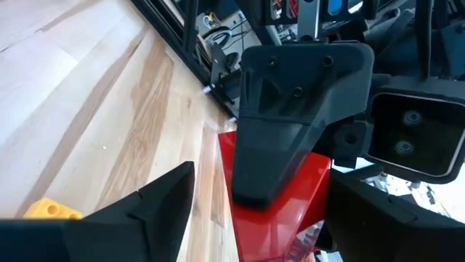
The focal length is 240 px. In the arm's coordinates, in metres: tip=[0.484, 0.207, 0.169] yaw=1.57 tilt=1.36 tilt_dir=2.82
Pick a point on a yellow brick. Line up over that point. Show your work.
Yellow brick: pixel (46, 208)
Where the gripper would land: (48, 254)
Gap right in the image: about -0.026 m
Gap up in the image: about 0.019 m
Image right, in the arm's axes = (cos(yaw), sin(yaw)) = (cos(1.57), sin(1.57)) = (0.001, 1.000)
Image up, in the arm's axes = (-sin(yaw), cos(yaw)) = (-1.000, 0.001)
Move = gap right * image right + gap up * image up = -0.026 * (0.001, 1.000) + 0.019 * (-1.000, 0.001) = (-0.019, -0.026) m
Target = tip + move = (0.484, 0.207) + (-0.019, -0.026) = (0.465, 0.181) m
Distance to move = sqrt((-0.019)^2 + (-0.026)^2) = 0.032 m
Lined up already (within 0.02 m)? 0.032 >= 0.02, so no
